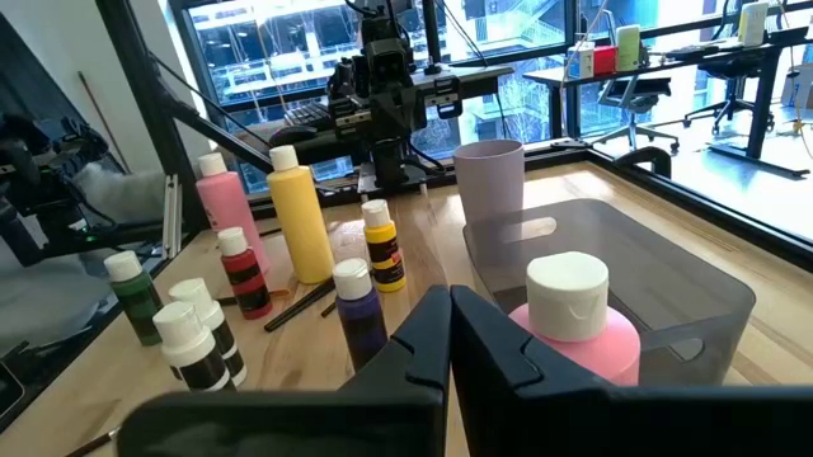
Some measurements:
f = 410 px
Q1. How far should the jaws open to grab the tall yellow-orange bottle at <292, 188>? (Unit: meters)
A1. About 0.046m

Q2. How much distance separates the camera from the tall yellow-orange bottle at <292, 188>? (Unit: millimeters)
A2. About 451mm

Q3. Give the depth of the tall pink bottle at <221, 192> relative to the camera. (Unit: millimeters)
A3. About 483mm

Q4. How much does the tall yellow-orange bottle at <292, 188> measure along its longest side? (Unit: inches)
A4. About 6.5in

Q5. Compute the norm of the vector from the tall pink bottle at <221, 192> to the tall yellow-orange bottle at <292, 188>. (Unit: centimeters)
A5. About 9.9cm

